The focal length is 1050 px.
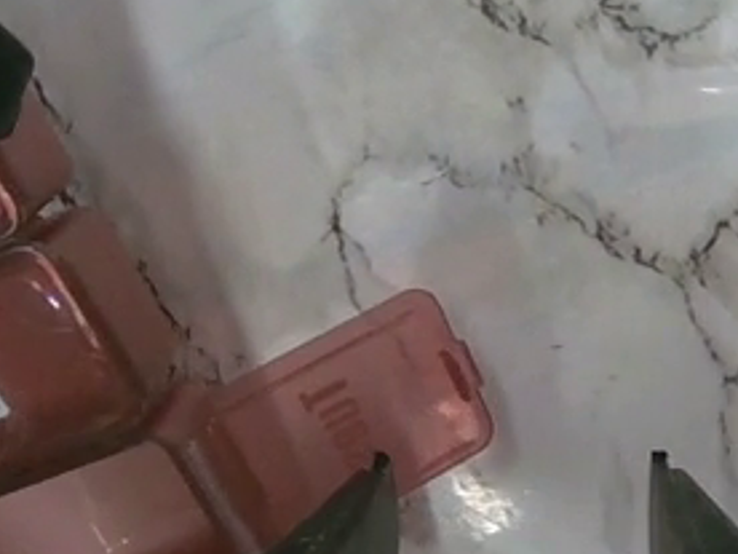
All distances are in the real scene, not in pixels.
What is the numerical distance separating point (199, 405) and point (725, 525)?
7.6cm

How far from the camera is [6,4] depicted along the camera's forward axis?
19.5 centimetres

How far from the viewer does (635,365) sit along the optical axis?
6.77 inches

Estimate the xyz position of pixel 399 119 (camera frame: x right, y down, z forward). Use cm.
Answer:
(0.6, -2.6, 17.7)

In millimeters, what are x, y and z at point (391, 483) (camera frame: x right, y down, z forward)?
(3, 28, 144)

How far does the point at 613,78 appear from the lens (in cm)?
16.6

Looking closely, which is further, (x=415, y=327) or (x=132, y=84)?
(x=132, y=84)

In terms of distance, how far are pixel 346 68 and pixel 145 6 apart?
36 millimetres

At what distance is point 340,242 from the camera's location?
0.604ft

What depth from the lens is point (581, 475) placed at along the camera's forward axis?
0.178 m

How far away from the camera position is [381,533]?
0.435 feet

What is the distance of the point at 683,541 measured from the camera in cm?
10.7

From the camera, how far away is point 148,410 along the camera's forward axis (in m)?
0.148

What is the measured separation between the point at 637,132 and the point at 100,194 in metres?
0.094

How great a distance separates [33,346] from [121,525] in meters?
0.027

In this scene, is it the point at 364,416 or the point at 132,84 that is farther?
the point at 132,84

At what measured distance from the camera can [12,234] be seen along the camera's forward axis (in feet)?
0.451

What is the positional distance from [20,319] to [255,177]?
0.188 ft

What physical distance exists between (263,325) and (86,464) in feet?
0.169

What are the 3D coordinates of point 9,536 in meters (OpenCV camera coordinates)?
(-0.048, 0.035, 0.149)
